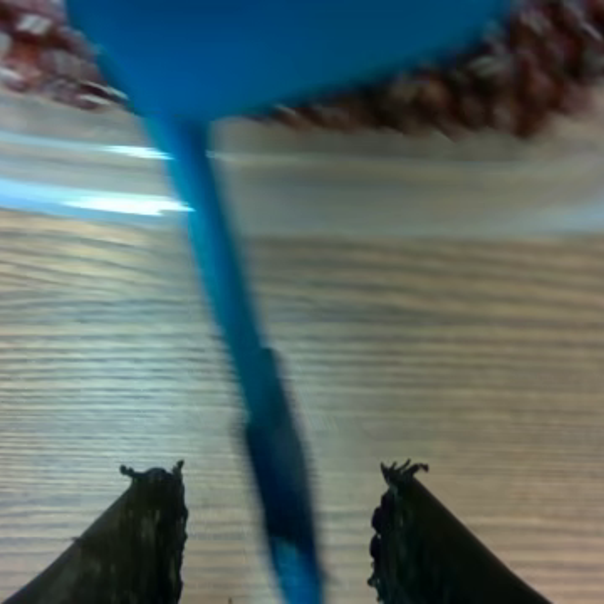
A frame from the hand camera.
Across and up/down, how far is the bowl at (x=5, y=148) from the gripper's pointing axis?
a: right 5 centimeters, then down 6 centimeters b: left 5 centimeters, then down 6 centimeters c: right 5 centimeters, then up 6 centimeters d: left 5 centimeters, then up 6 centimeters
d
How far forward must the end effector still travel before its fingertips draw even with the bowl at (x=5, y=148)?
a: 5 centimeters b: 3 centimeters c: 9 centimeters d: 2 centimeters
d
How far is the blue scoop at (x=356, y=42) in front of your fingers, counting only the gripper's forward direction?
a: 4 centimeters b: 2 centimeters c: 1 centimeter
a
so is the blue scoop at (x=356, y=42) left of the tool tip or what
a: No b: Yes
a
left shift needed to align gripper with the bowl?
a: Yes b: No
a
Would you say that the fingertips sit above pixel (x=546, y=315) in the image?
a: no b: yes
a
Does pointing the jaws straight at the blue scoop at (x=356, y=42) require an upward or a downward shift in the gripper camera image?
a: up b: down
a
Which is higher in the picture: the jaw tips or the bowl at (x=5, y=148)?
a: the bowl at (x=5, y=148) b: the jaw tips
a
